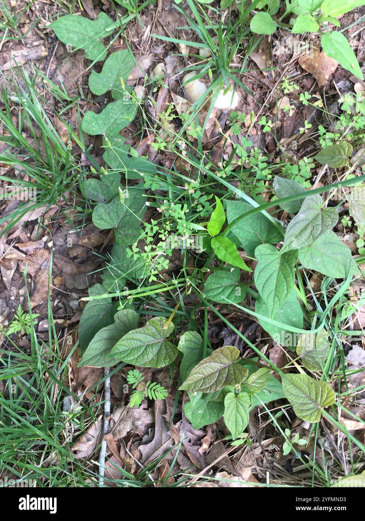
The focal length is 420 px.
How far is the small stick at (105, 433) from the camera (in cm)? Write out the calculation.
Opposite edges: (108, 367), (102, 486)
Physical size ≈ 12.8 cm
Size in pixels = √((108 − 102)² + (486 − 367)²) = 119 px
Depth = focal length × physical size / size in pixels = 420 × 12.8 / 119 = 45.2 cm
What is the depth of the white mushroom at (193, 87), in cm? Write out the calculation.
Opposite edges: (183, 76), (201, 97)
Physical size ≈ 3.0 cm
Size in pixels = √((201 − 183)² + (97 − 76)²) = 28 px
Depth = focal length × physical size / size in pixels = 420 × 3.0 / 28 = 45.0 cm
